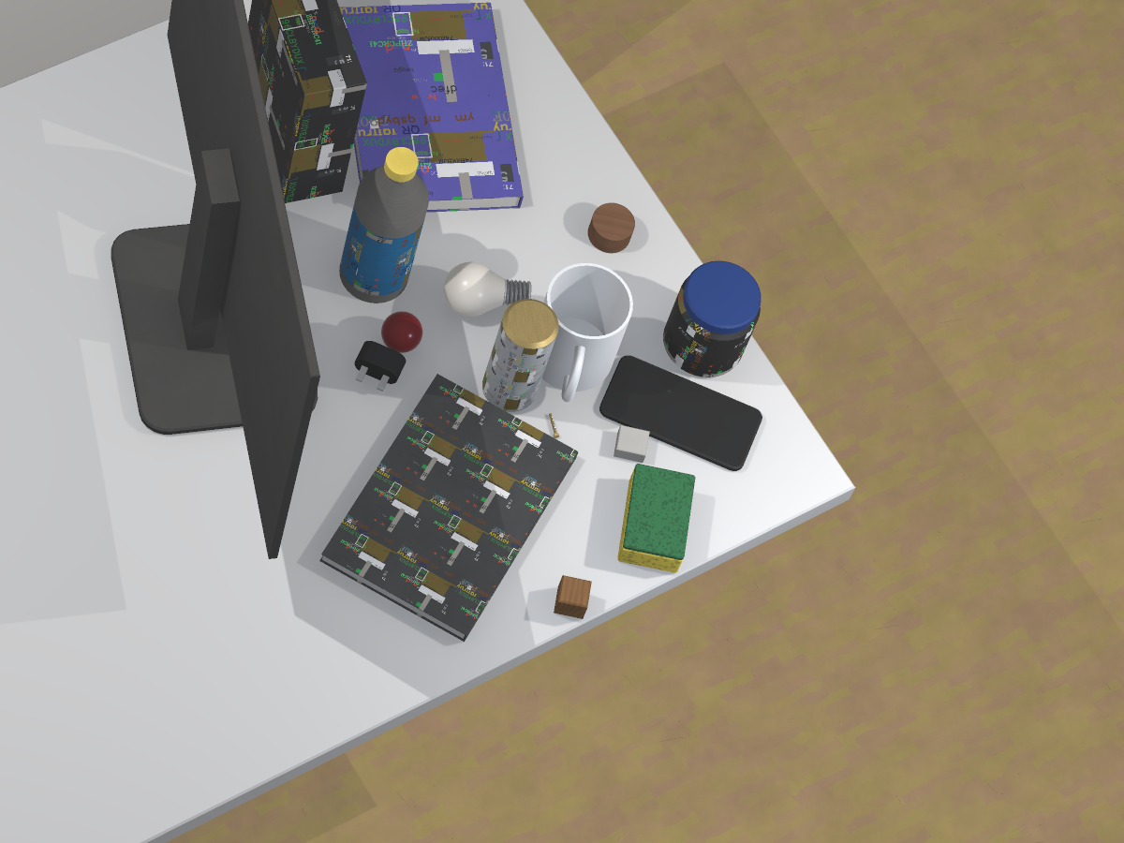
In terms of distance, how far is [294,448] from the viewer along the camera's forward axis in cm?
312.3

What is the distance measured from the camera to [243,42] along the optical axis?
315.1cm

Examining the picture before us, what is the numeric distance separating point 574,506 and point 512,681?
88.9cm

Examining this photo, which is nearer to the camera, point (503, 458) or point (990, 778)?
point (503, 458)

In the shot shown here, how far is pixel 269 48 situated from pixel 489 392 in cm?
38.8

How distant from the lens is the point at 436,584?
3400 millimetres

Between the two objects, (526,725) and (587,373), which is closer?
(587,373)

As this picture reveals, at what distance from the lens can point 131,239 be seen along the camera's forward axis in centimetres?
352.0

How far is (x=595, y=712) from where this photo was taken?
4.34 metres

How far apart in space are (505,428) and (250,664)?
344 millimetres

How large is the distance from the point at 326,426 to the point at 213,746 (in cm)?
34.6

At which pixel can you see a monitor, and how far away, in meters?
(223,273), 3.355 meters

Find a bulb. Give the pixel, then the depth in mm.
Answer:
[480,289], 3515 mm

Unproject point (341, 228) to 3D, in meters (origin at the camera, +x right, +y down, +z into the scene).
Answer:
(-0.214, -0.188, 3.577)

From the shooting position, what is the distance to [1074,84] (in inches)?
191.99

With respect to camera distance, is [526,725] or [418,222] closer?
[418,222]

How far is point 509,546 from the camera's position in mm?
3431

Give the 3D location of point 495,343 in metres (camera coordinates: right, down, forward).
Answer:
(-0.063, -0.073, 3.449)

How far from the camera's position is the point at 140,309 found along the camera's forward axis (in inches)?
137.25
